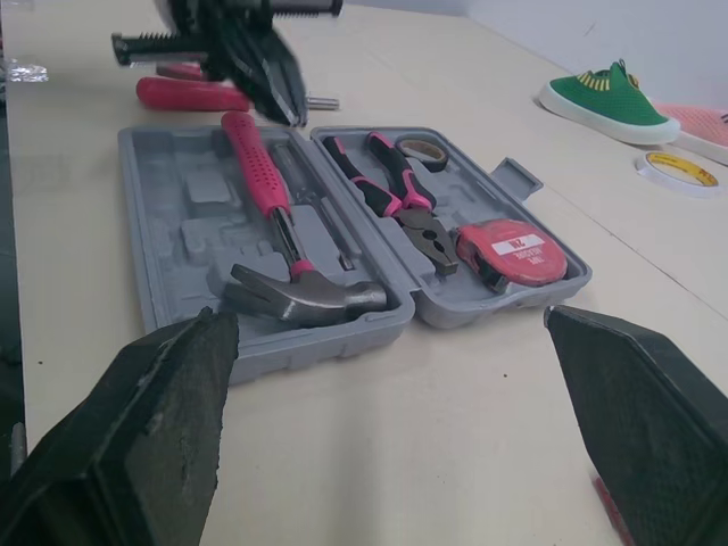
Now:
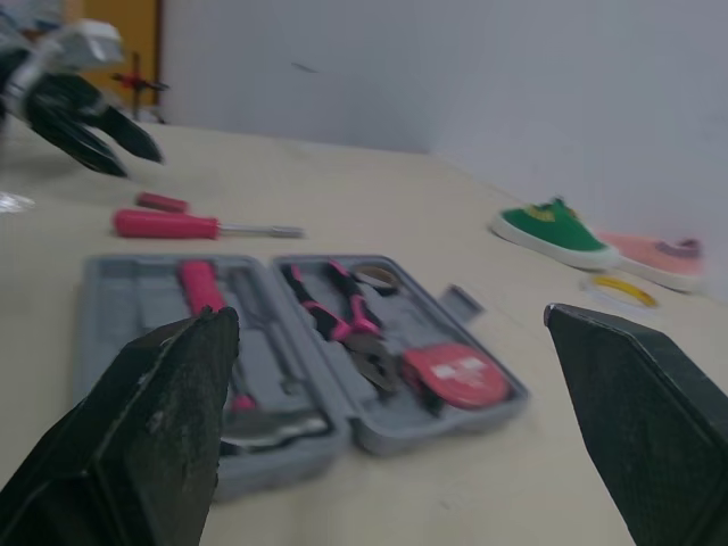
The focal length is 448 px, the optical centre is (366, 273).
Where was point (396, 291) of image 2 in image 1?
[445, 166]
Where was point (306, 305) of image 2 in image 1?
[354, 179]
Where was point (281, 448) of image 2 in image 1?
[347, 319]
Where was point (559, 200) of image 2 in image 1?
[618, 66]
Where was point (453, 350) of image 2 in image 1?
[510, 227]
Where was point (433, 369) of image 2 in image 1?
[493, 245]
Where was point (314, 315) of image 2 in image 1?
[363, 190]
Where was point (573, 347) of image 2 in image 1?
on the gripper
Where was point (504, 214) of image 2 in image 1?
[554, 84]
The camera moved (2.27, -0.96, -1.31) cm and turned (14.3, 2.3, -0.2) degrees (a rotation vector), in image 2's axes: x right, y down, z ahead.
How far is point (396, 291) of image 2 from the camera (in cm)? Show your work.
In image 1: (445, 166)
Lens distortion: small
Without the rotation = (445, 166) rotated by (-14.3, -2.3, 0.2) degrees = (425, 280)
Shift in x = 425 - 396 = 29 px
Pixels from centre = 425 - 366 = 59 px
Depth = (focal length × move right - pixels from centre × move ahead) / shift = (448 × 2.27 - 59 × (-1.31)) / 29 = (1016.96 - (-77.29)) / 29 = 1094.25 / 29 = 37.7 cm
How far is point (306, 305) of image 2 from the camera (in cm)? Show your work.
In image 1: (354, 179)
Lens distortion: small
Without the rotation = (354, 179) rotated by (-14.3, -2.3, 0.2) degrees = (336, 292)
Shift in x = 336 - 306 = 30 px
Pixels from centre = 336 - 366 = -30 px
Depth = (focal length × move right - pixels from centre × move ahead) / shift = (448 × 2.27 - (-30) × (-1.31)) / 30 = (1016.96 - 39.3) / 30 = 977.66 / 30 = 32.6 cm
